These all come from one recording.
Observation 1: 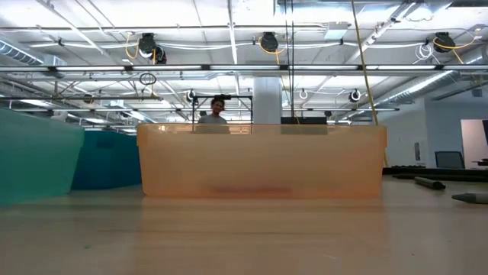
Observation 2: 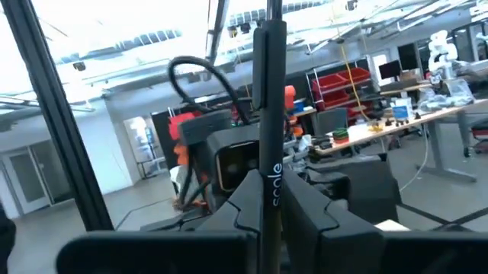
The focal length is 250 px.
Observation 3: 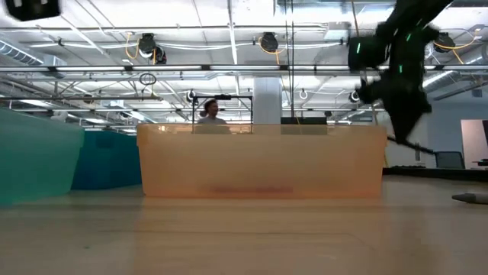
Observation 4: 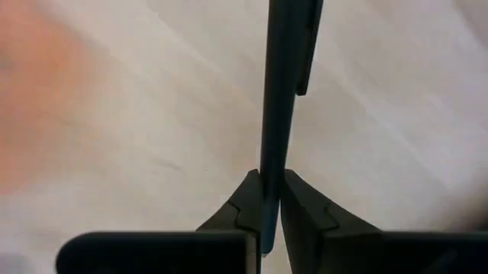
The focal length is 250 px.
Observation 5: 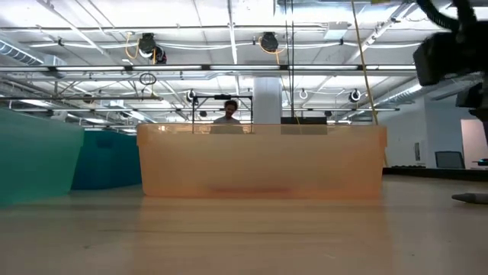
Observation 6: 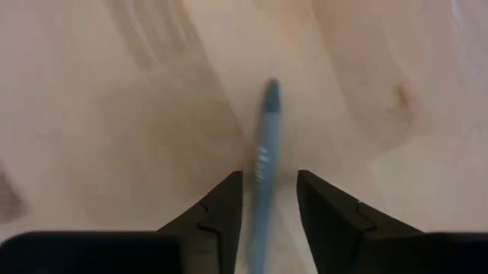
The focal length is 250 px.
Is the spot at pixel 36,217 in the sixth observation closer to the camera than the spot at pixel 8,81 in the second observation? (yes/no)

Yes

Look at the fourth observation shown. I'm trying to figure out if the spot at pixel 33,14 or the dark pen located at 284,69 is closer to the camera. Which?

The dark pen located at 284,69

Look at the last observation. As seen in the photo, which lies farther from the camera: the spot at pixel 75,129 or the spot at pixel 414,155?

The spot at pixel 414,155

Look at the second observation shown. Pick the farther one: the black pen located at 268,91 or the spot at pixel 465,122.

The spot at pixel 465,122

